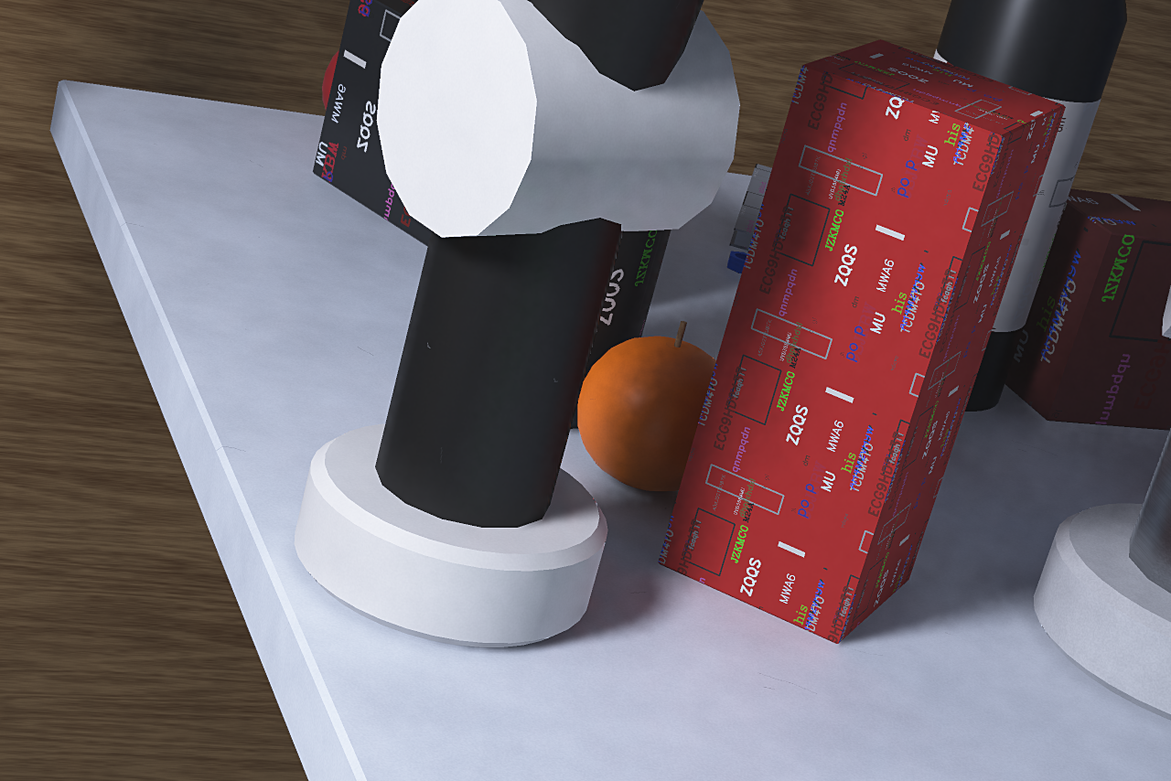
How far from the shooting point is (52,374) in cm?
169.8

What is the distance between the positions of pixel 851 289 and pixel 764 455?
70 millimetres

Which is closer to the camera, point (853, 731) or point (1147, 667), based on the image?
point (853, 731)

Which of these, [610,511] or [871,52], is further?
[610,511]

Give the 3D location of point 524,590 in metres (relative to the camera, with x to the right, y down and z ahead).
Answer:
(-0.020, 0.065, 0.819)

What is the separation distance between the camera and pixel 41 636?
1.781 metres

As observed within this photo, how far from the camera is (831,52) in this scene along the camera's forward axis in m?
1.781

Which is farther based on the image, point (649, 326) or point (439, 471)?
point (649, 326)

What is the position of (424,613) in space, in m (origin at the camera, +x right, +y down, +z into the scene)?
(-0.052, 0.072, 0.815)

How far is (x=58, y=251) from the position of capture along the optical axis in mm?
1661

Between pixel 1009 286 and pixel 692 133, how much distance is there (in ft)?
1.218

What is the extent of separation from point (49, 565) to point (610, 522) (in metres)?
0.905

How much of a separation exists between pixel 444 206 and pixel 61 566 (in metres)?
1.046

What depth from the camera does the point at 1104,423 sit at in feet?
3.866

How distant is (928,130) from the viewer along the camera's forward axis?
2.738ft

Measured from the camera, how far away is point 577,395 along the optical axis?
836 millimetres

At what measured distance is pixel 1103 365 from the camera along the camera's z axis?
116.3 centimetres
